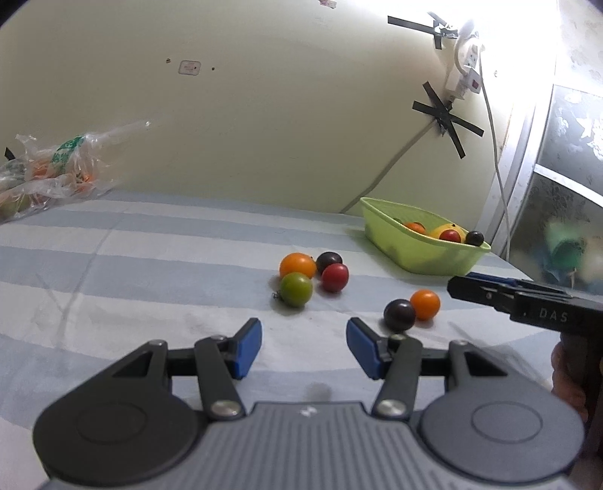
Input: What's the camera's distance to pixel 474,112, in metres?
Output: 0.511 meters.
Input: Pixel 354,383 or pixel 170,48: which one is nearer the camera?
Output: Pixel 354,383.
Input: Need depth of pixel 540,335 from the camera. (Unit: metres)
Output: 0.260 meters.
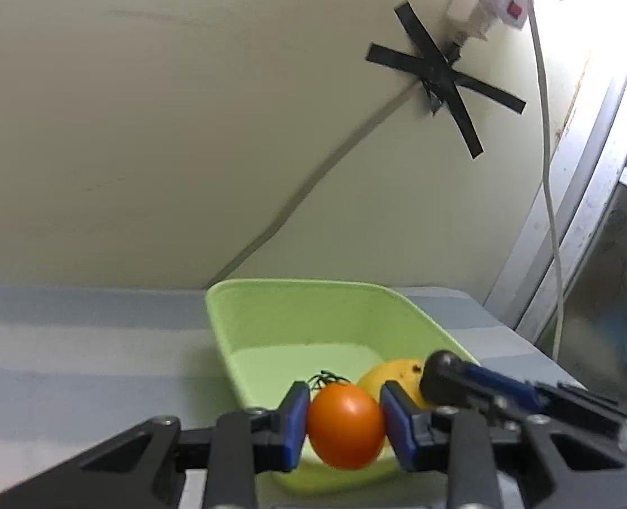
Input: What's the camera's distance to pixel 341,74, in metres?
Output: 0.355 meters.
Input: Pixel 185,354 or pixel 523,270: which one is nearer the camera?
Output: Pixel 185,354.
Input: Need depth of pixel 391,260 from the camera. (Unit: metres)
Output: 0.486 meters.
